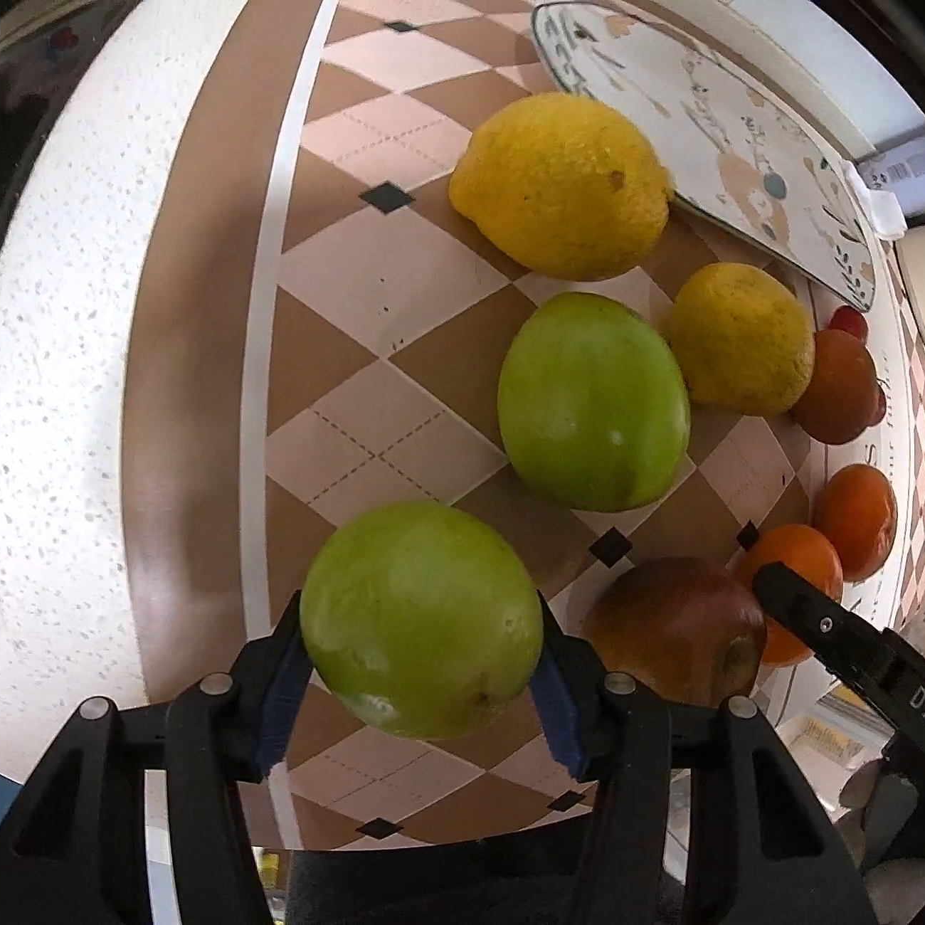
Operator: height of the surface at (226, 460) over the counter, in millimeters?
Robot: 0 mm
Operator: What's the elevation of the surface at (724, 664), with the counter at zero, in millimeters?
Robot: 46 mm
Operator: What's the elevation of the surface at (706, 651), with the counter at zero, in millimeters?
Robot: 42 mm
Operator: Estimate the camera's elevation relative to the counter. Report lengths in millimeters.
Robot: 133 mm
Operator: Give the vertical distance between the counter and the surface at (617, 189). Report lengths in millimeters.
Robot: 57 mm
